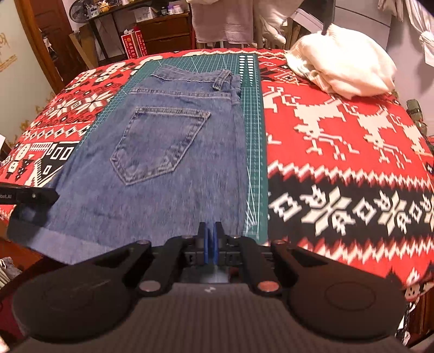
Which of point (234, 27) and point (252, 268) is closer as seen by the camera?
point (252, 268)

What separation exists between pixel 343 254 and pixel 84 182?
0.31 m

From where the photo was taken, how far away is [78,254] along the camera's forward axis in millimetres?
163

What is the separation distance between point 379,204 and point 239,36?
0.89m

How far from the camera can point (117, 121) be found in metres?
0.29

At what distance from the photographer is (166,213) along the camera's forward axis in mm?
188

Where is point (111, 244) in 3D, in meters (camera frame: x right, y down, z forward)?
(-0.099, 0.067, 0.179)

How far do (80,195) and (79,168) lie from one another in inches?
2.07

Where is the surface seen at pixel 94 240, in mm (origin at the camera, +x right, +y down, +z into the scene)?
(-122, 66, 183)

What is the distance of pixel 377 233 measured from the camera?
15.0 cm

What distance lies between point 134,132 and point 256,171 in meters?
0.17

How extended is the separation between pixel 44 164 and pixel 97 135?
14.1 cm

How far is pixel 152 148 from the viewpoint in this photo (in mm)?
236

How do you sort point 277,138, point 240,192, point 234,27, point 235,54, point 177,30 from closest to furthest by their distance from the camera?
point 240,192
point 277,138
point 235,54
point 234,27
point 177,30

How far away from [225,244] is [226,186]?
100 mm

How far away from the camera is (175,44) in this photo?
148.7cm

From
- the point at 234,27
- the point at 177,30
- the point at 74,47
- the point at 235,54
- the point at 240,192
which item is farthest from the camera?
the point at 74,47

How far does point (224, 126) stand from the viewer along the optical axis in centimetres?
24.6

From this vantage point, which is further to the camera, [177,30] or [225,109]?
[177,30]

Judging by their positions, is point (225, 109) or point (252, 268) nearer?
point (252, 268)

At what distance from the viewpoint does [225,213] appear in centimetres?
18.1

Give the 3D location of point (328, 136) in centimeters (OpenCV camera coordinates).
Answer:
(16.2, -5.7, 23.5)

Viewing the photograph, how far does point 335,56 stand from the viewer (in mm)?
250
